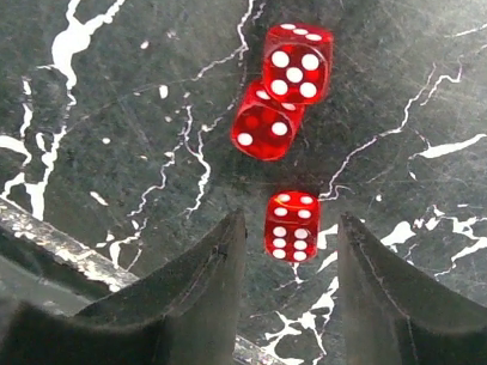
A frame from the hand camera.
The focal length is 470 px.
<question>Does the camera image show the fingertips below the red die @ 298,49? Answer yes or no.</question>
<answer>Yes</answer>
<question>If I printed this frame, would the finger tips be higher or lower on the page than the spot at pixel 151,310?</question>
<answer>Higher</answer>
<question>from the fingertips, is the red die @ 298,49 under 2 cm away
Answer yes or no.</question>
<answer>No</answer>
